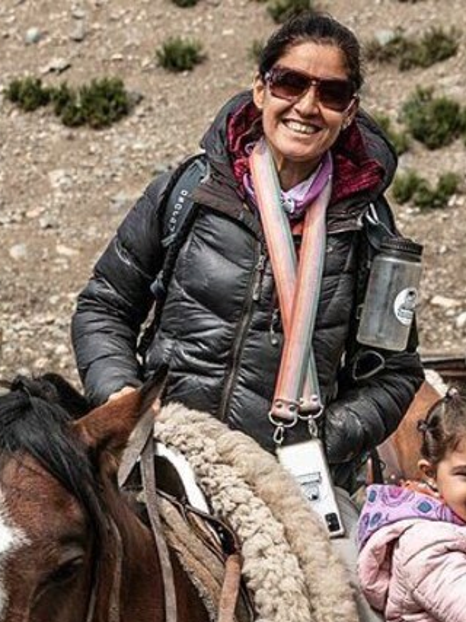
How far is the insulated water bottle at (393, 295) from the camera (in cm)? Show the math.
Endpoints: (404, 238), (379, 350)
True size ≈ 27.7 cm
Size in pixels = √((404 - 379)² + (350 - 238)²) = 115 px
Focal length ≈ 1550 px
Distance = focal length × true size / size in pixels = 1550 × 27.7 / 115 = 373.3 cm
